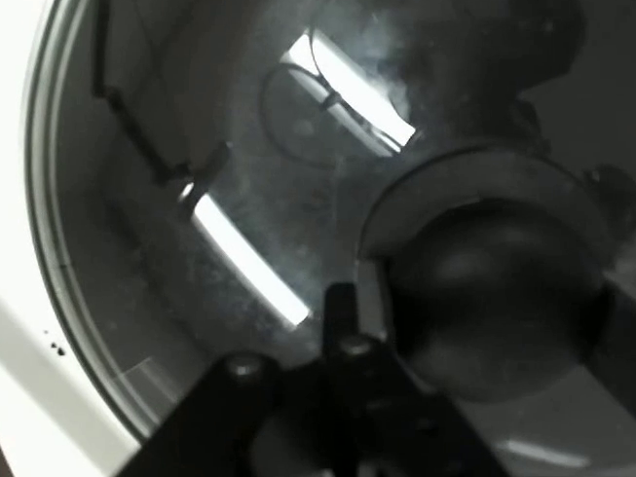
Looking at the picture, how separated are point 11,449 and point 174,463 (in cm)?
33.3

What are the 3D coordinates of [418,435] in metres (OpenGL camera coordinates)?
(0.013, -0.026, -0.095)

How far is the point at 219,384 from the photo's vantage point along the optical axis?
0.375ft

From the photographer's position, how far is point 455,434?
96 millimetres

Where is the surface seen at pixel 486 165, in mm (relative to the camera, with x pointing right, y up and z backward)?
(39, 17, -163)

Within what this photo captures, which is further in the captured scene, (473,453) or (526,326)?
(526,326)

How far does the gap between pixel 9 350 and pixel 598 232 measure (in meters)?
0.287

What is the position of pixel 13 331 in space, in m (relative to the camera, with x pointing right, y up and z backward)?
(-0.145, -0.044, -0.351)

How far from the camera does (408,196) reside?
165 mm

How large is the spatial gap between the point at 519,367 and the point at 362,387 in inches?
2.04

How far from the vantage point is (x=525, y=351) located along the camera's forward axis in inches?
5.92

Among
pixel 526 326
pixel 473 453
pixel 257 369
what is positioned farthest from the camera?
pixel 526 326

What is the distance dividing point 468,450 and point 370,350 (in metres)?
0.034

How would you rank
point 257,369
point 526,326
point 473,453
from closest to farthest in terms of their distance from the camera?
point 473,453 < point 257,369 < point 526,326

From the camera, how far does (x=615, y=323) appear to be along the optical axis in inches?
5.88

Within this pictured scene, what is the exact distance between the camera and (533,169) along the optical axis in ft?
0.531

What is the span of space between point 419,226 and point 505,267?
2.2 centimetres

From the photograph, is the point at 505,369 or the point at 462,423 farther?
the point at 505,369

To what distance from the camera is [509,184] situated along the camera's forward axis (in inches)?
6.29

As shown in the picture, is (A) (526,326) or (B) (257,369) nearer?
(B) (257,369)

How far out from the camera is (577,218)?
0.159 meters

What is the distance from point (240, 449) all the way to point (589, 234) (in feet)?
0.318

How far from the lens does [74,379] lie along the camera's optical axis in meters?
0.365
